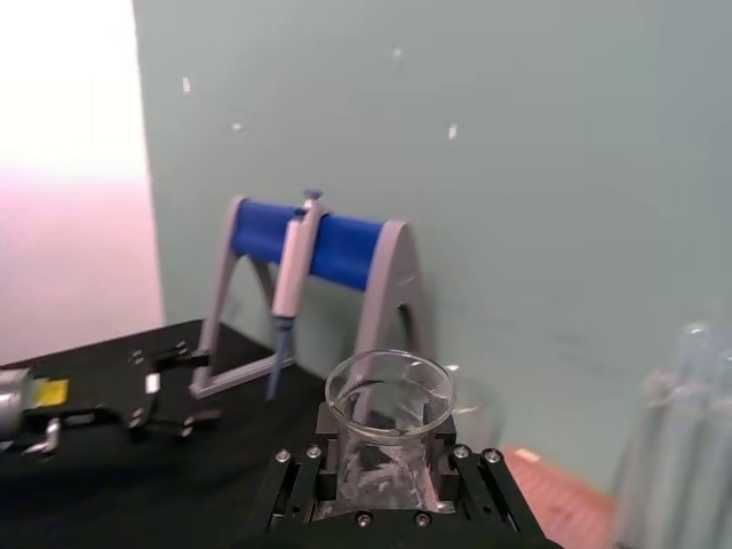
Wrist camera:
<question>Give the 3D distance separating the spot at pixel <474, 411> and the spot at pixel <294, 428>. (in centimeters) Digits only.</question>
<answer>25.3</answer>
<question>Distance of the spot at pixel <459, 148> from the lens? (in centimeters) Digits only.</question>
<answer>45.8</answer>
<question>How far from the camera would you say the spot at pixel <116, 252> is? (in centimeters) Digits only.</question>
<answer>103.4</answer>
<question>Compute the depth of the spot at pixel <73, 530> in camera coordinates. (in centimeters) Digits only.</question>
<answer>40.0</answer>
<question>What's the depth of the spot at pixel <294, 428> in this frame? (in centimeters) Digits only.</question>
<answer>56.1</answer>
<question>what depth is the spot at pixel <667, 52> at
(in centimeters) Digits only.</question>
<answer>32.3</answer>
<question>what is distance of the spot at pixel <474, 411> to the camera
(in centimeters) Digits only.</question>
<answer>40.2</answer>
